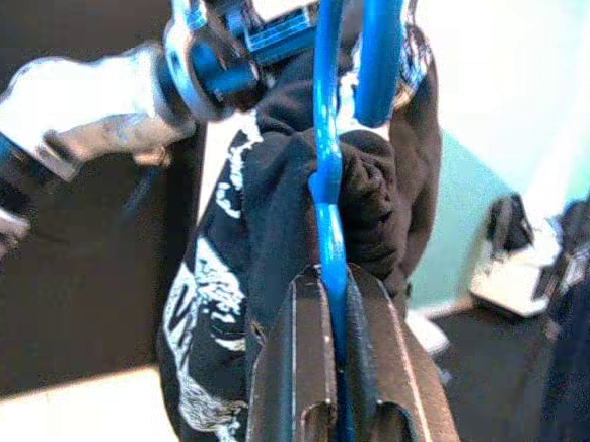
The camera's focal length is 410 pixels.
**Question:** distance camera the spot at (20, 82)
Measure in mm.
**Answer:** 265 mm

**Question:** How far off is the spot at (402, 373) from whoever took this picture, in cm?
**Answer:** 6.6 cm

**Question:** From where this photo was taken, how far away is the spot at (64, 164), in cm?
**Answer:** 27.6 cm

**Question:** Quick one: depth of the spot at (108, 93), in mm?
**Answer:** 261 mm

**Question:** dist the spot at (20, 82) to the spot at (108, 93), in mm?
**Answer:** 60 mm

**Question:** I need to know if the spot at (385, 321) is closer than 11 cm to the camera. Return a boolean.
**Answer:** true

